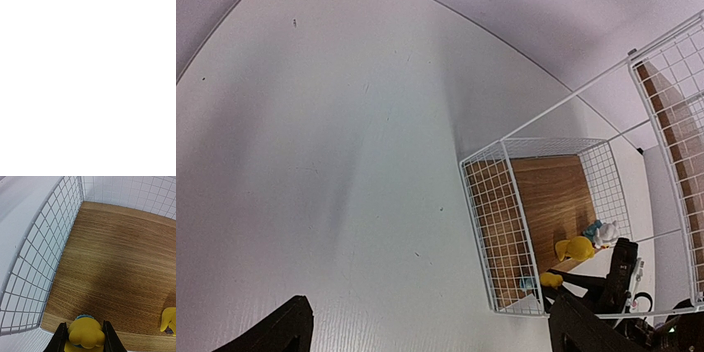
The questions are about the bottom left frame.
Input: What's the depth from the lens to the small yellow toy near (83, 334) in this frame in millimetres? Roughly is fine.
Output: 70 mm
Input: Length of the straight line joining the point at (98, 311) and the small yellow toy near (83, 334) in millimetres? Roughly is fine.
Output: 57 mm
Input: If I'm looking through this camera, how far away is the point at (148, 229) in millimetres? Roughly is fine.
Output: 158 mm
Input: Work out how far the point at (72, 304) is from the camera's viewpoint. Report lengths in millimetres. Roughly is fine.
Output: 129 mm
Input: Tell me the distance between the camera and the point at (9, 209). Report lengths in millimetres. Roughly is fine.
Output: 216 mm
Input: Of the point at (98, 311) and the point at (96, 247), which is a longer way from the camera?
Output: the point at (96, 247)
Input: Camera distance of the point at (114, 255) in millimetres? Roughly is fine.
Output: 147 mm
